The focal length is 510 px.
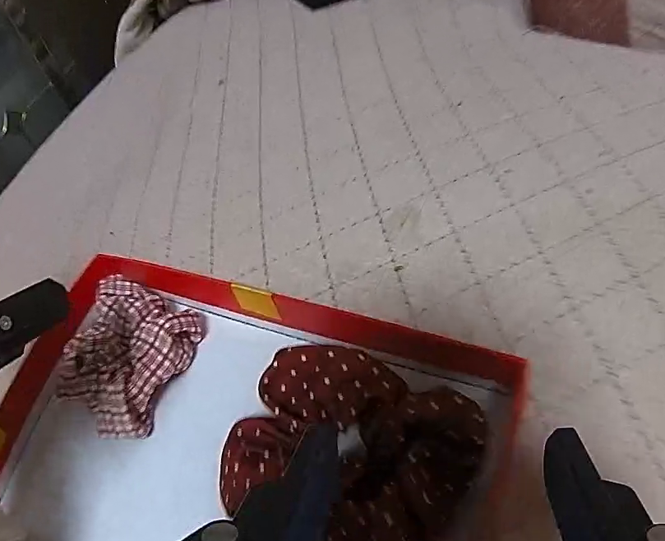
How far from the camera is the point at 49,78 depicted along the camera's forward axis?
2.774ft

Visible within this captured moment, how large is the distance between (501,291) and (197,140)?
281 mm

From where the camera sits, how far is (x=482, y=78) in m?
0.33

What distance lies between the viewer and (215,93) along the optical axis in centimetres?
42.9

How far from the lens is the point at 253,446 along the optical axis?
0.17 metres

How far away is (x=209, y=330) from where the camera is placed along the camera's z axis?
0.25m

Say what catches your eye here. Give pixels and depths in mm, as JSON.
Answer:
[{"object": "pink quilted bed", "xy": [531, 168], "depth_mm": 256}, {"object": "dark red dotted scrunchie", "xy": [367, 464], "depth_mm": 151}]

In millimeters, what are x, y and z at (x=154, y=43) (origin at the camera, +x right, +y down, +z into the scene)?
(-250, -301, 602)

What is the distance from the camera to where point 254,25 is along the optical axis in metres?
0.49

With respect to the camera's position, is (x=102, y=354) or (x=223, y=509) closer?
(x=223, y=509)

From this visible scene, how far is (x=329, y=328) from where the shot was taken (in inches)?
8.17

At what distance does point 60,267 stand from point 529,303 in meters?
0.34

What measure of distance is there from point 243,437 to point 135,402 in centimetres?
7.2

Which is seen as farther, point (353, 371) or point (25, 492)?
point (25, 492)

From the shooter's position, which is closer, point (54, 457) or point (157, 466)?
point (157, 466)

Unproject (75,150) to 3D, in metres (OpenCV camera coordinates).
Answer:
(-0.291, -0.133, 0.499)

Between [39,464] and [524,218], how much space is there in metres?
0.29

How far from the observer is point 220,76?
1.469 feet
